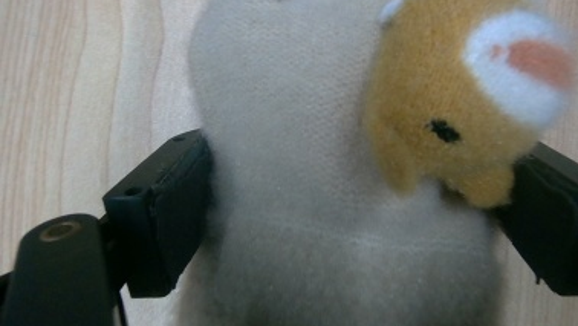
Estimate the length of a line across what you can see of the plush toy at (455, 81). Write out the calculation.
Actual span ≈ 2.9 cm
Opposite edges: (375, 68), (567, 100)
Apparent span = √((567 − 375)² + (100 − 68)²) = 195 px
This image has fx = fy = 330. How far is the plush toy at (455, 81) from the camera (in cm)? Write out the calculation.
Distance from the camera = focal length × actual span / apparent span = 330 × 2.9 / 195 = 4.9 cm
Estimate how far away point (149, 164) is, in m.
0.077
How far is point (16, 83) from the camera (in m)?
0.110
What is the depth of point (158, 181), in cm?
6.9
